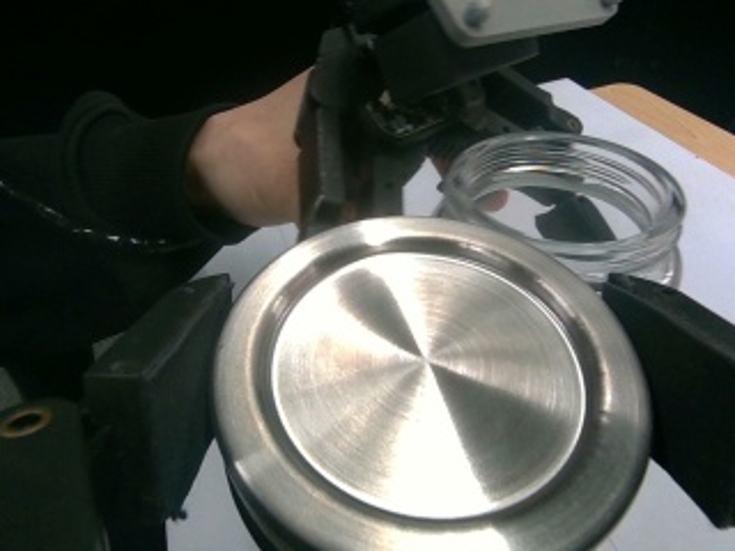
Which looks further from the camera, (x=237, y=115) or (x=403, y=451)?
(x=237, y=115)

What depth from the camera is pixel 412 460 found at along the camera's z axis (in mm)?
66

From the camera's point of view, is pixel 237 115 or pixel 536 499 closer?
pixel 536 499

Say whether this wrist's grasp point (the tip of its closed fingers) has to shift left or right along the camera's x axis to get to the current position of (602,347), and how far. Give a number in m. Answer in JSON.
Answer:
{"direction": "right", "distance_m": 0.025}

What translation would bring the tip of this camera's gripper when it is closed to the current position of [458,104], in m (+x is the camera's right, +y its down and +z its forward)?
(0.021, -0.065, 0.058)

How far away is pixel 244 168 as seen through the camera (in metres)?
0.217

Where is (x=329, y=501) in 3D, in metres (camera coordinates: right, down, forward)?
(-0.005, 0.028, 0.062)

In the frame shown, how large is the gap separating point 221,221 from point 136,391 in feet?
0.644

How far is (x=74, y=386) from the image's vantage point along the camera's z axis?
46.3cm

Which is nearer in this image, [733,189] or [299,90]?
[299,90]

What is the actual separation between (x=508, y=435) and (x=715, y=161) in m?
0.551

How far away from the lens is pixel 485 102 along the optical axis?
0.194 meters

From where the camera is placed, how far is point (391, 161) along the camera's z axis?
164 mm

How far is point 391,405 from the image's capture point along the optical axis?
0.232 ft

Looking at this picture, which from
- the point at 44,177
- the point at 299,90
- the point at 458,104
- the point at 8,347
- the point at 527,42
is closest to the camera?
the point at 527,42

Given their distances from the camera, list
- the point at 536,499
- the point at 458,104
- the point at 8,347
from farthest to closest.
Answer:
1. the point at 8,347
2. the point at 458,104
3. the point at 536,499

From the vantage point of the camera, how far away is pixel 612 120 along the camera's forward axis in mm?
526

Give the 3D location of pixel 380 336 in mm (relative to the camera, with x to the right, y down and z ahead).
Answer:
(2, 9, 76)

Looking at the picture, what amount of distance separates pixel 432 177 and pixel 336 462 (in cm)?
42.0

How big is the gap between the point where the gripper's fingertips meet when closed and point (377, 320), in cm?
3.5

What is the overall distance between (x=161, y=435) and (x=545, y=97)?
0.595 ft

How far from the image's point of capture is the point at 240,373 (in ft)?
0.234

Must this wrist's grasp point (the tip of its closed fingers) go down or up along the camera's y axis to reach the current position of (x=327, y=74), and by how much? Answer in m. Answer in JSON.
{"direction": "up", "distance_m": 0.071}

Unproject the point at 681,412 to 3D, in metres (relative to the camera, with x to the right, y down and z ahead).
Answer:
(0.046, 0.020, 0.072)

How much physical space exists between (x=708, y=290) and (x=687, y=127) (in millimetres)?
280

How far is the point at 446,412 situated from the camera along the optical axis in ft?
0.229

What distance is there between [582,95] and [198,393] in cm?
60.9
